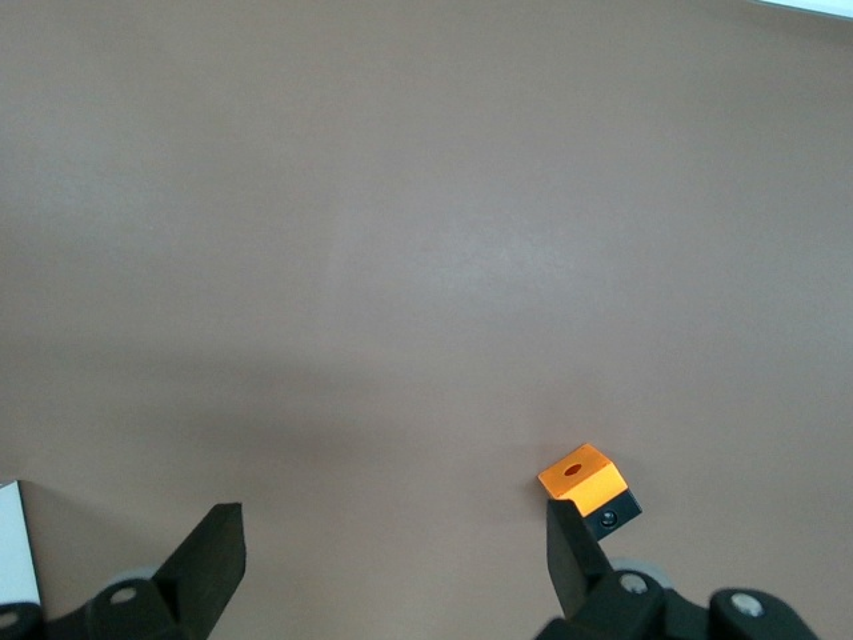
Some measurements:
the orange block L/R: right
